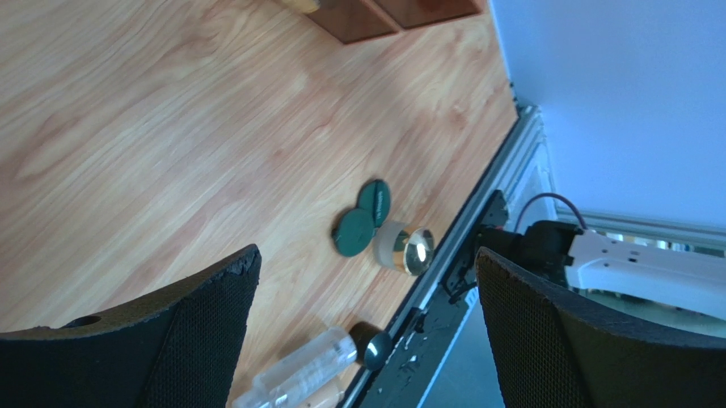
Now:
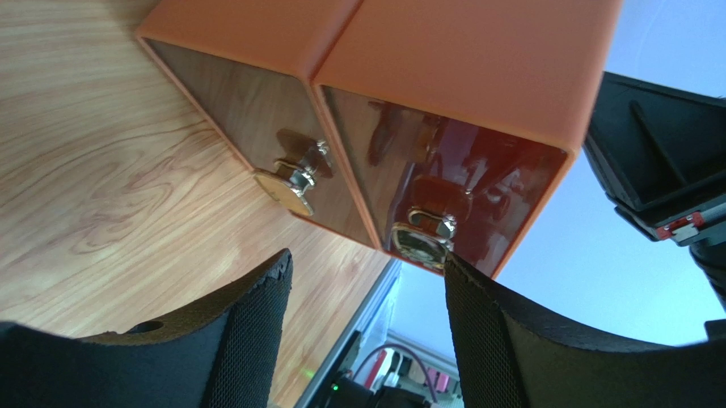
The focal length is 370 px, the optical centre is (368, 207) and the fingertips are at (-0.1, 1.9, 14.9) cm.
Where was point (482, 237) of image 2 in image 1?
out of view
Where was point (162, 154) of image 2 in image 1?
out of view
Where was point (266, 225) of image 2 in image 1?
[325, 56]
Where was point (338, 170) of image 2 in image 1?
out of view
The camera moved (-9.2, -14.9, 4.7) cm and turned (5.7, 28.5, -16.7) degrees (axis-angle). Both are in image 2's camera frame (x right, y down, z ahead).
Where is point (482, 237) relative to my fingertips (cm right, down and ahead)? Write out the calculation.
Match in image 1: out of view, so can't triangulate
Depth ≈ 14.4 cm
Right of the camera = (x - centre x) * depth / focal length = (482 - 368) * 14.4 / 370 = 4.4 cm
Down from the camera = (y - centre y) * depth / focal length = (237 - 207) * 14.4 / 370 = 1.2 cm
Offset = (right, down, depth) - fingertips = (4.4, 1.2, 14.4) - (-0.1, 1.9, 14.9) = (4.5, -0.7, -0.5) cm
Between the fingers? maybe
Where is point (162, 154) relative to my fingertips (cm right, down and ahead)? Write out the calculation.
Match in image 1: out of view, so can't triangulate
Depth ≈ 15.7 cm
Right of the camera = (x - centre x) * depth / focal length = (162 - 368) * 15.7 / 370 = -8.7 cm
Down from the camera = (y - centre y) * depth / focal length = (154 - 207) * 15.7 / 370 = -2.2 cm
Offset = (right, down, depth) - fingertips = (-8.7, -2.2, 15.7) - (-0.1, 1.9, 14.9) = (-8.6, -4.1, 0.8) cm
Between the fingers? no
